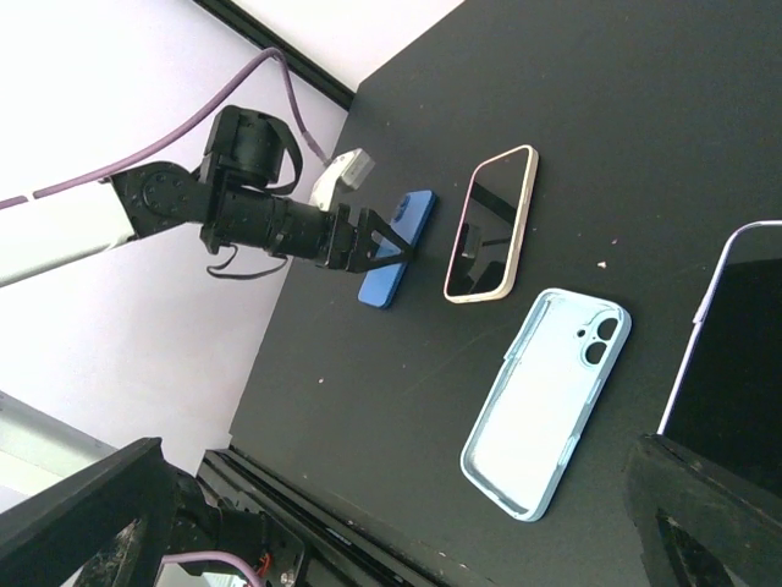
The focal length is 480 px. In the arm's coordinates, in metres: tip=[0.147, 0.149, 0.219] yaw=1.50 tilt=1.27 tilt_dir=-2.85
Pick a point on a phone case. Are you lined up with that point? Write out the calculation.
Phone case: at (546, 401)
Where the gripper would land, going straight down: (771, 570)
Offset right in the image ≈ -0.088 m
Offset up in the image ≈ 0.109 m
Image right, in the arm's axes = (cos(yaw), sin(yaw)) = (cos(1.50), sin(1.50)) = (0.071, 0.997)
Image up, in the arm's axes = (-sin(yaw), cos(yaw)) = (-0.997, 0.071)
Move = offset right × image right + offset up × image up = -0.088 × (0.071, 0.997) + 0.109 × (-0.997, 0.071) = (-0.115, -0.080) m
New position = tip + move = (0.147, 0.149) + (-0.115, -0.080) = (0.032, 0.069) m
Length of the move = √((-0.115)² + (-0.080)²) = 0.140 m
Lined up (within 0.02 m)? 0.140 ≥ 0.02, so no
